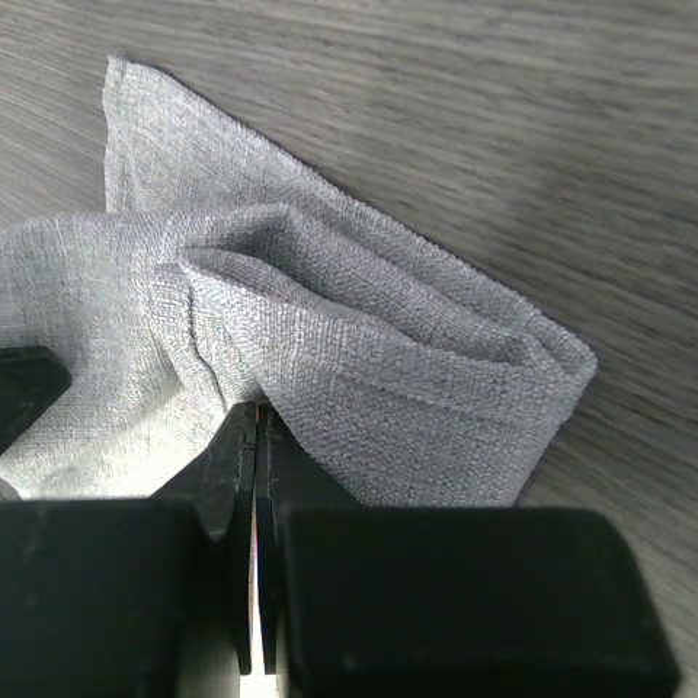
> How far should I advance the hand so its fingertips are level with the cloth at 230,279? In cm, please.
0.7 centimeters
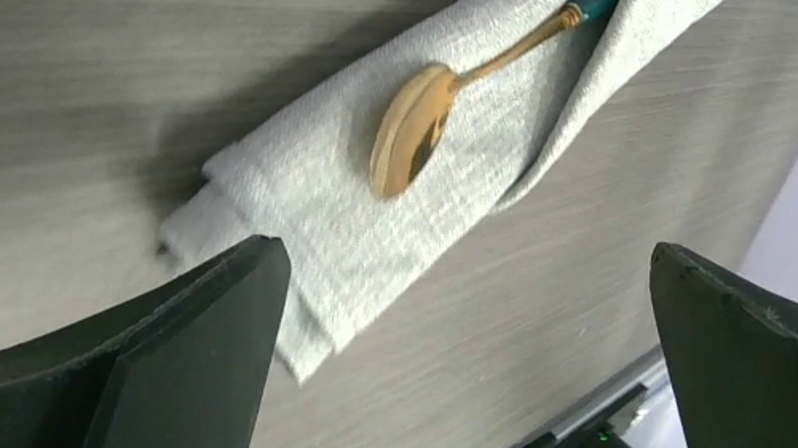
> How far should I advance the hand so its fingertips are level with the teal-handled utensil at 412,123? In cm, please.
4.4 centimeters
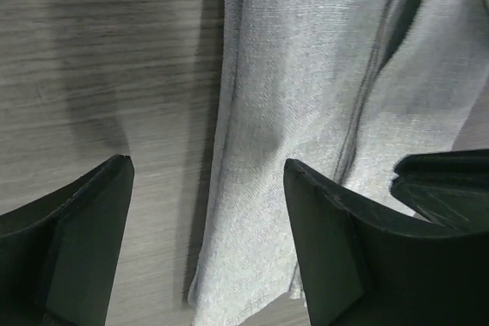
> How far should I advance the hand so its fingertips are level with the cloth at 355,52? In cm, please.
4.5 centimeters
